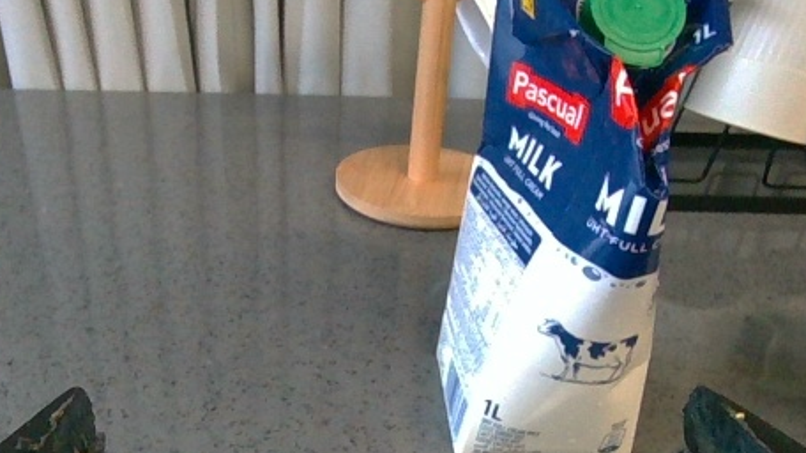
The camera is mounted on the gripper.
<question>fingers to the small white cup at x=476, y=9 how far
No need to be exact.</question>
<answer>404 mm</answer>
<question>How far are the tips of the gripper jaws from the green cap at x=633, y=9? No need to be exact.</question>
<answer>176 mm</answer>
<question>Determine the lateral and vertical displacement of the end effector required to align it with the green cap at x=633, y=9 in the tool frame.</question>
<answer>right by 91 mm, up by 25 mm</answer>
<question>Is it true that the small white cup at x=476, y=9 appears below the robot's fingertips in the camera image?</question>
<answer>no</answer>
